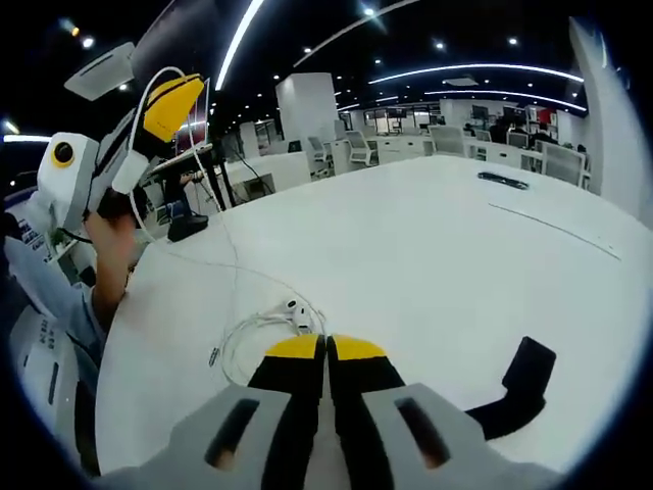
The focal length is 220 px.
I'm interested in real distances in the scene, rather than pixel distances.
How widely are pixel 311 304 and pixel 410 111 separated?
20.196 ft

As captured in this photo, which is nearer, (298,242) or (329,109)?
(298,242)

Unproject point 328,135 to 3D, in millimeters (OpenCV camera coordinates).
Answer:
(52, -2314, 4217)

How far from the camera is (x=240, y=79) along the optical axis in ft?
11.056

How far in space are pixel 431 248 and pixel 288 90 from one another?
4.990 meters

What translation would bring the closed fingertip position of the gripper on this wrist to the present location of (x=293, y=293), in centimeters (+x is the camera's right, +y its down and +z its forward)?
(-4.0, -1.1, 5.9)

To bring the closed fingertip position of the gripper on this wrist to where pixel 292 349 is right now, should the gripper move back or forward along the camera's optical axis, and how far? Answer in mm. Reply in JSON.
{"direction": "back", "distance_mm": 35}

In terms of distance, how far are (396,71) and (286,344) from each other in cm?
603.7

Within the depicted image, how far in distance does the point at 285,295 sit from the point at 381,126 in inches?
228.01

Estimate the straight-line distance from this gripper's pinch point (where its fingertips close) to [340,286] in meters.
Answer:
0.060

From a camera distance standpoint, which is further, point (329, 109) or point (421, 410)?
point (329, 109)

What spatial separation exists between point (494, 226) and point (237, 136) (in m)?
6.035

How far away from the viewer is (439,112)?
14.273 feet

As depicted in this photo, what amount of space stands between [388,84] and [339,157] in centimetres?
337.1

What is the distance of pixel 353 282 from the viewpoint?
0.188 m

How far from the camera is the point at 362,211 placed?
1.087ft

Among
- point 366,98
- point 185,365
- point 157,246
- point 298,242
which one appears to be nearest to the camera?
point 185,365

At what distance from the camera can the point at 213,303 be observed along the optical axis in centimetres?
18.5

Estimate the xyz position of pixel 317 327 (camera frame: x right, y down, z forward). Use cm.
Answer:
(-0.6, 6.0, 14.7)

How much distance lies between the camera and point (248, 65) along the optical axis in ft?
9.669

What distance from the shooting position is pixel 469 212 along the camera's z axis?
27.3 centimetres

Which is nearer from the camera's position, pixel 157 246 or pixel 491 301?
pixel 491 301

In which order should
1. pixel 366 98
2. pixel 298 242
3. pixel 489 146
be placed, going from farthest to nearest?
pixel 366 98 → pixel 489 146 → pixel 298 242

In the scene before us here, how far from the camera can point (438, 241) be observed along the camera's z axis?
0.727ft

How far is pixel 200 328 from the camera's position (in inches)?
6.12

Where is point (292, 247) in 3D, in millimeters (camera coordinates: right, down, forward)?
(-41, 5, 263)

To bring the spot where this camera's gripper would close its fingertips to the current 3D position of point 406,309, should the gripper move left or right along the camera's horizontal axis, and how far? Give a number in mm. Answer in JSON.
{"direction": "right", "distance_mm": 49}
